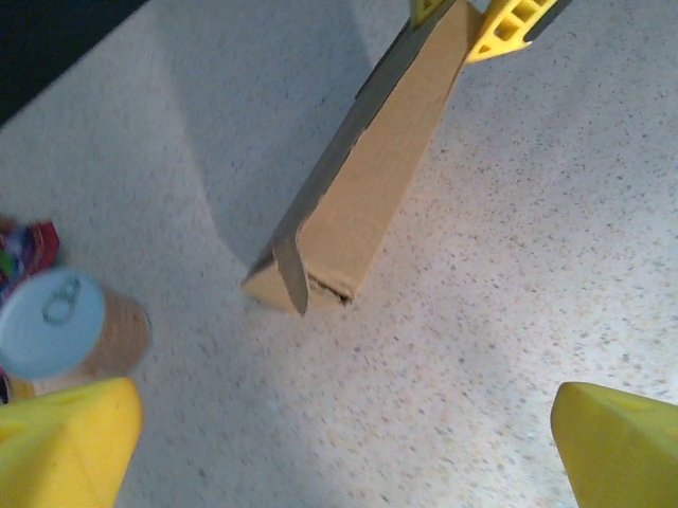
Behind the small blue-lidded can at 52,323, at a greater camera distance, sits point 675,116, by 8.4 centimeters.
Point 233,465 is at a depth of 28.1 centimeters.
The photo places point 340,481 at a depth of 27.1 centimeters.
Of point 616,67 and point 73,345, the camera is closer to point 73,345.
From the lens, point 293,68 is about 42.6 centimeters away.
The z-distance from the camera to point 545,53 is 39.9 centimeters.
